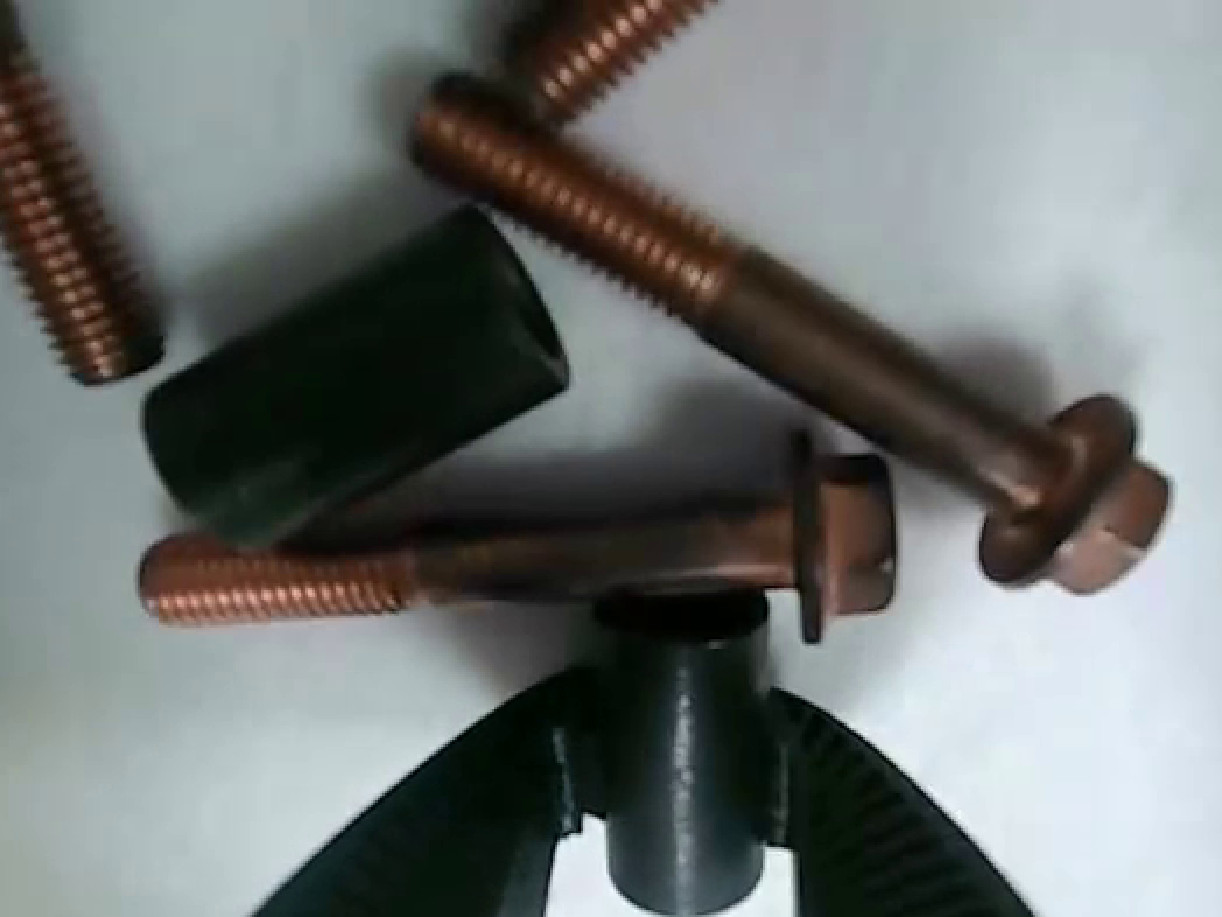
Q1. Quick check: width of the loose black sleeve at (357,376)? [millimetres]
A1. about 17 millimetres

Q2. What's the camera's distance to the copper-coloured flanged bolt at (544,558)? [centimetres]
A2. about 10.3 centimetres

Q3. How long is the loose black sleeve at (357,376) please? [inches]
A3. about 1.4 inches

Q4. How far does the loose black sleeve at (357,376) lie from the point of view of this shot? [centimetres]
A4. about 8.7 centimetres

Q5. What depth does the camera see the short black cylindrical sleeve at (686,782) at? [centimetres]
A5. about 10.4 centimetres

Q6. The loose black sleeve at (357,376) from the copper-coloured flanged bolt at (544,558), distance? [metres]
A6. about 0.025 metres

